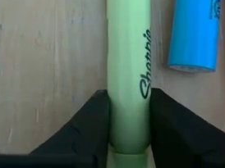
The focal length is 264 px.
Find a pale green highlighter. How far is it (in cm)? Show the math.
Location: (128, 21)
Opposite edges: (107, 55), (150, 55)
Apparent size = 150 - 107 = 43 px
True size ≈ 1.5 cm
Depth = focal length · true size / apparent size = 264 · 1.5 / 43 = 9.2 cm
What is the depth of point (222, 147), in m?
0.060
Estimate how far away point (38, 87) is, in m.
0.103
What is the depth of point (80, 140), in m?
0.064
